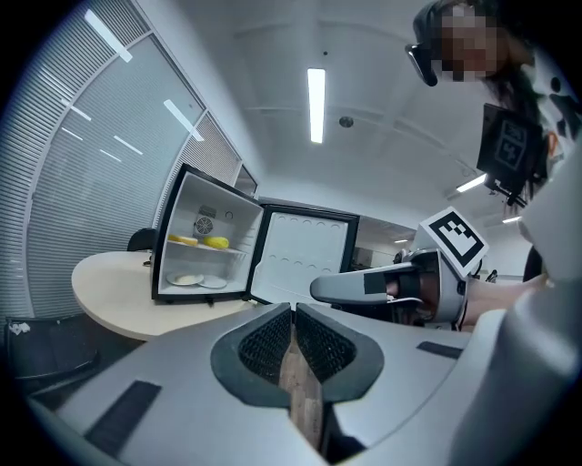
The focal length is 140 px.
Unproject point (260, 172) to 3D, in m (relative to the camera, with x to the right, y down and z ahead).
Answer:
(-0.701, -1.381, 2.920)

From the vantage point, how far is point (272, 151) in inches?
123.72

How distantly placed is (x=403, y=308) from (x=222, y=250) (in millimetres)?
592

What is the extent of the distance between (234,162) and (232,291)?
7.107 ft

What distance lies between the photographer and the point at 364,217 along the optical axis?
9.122 ft

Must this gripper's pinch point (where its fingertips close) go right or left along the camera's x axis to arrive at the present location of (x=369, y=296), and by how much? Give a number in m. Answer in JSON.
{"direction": "right", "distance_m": 0.054}

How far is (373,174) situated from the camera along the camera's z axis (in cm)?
278.1

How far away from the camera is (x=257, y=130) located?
234.4cm

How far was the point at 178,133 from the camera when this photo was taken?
0.962m

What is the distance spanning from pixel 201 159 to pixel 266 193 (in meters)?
1.771

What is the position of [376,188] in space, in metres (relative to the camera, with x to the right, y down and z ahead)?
(1.913, -1.011, 2.750)

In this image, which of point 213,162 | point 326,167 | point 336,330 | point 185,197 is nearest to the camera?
point 336,330

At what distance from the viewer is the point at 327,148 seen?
2.897 meters

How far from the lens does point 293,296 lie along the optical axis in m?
0.512

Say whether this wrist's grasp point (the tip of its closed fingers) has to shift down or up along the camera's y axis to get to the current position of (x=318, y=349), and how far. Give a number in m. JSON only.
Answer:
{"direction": "down", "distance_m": 0.023}

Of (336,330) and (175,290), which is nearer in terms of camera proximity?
(336,330)

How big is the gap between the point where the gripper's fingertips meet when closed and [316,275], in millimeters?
425

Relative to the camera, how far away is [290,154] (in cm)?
313.6

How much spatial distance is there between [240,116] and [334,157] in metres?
2.201

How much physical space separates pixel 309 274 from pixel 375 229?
14.621ft

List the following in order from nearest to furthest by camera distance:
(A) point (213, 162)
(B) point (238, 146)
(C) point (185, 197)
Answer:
1. (C) point (185, 197)
2. (A) point (213, 162)
3. (B) point (238, 146)

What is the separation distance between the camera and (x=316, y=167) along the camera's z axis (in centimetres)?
300.3

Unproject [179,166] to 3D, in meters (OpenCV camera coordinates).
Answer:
(-1.181, -0.712, 1.128)

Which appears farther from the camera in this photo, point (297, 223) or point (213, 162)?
point (213, 162)

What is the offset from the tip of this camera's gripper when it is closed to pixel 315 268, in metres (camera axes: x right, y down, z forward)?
(0.083, 0.085, 0.409)

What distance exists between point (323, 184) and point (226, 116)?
2.246m

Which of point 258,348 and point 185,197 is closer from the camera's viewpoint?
point 258,348
